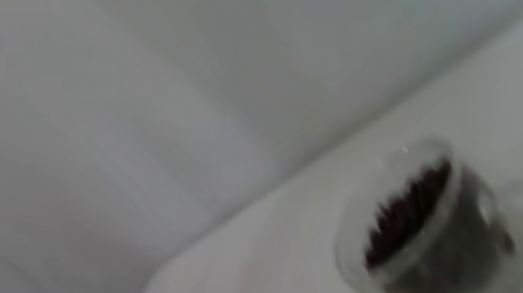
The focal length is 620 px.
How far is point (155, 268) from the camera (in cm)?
102.7
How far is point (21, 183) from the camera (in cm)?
102.9
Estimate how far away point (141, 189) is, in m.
0.896
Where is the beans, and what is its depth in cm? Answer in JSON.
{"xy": [404, 211], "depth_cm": 32.5}
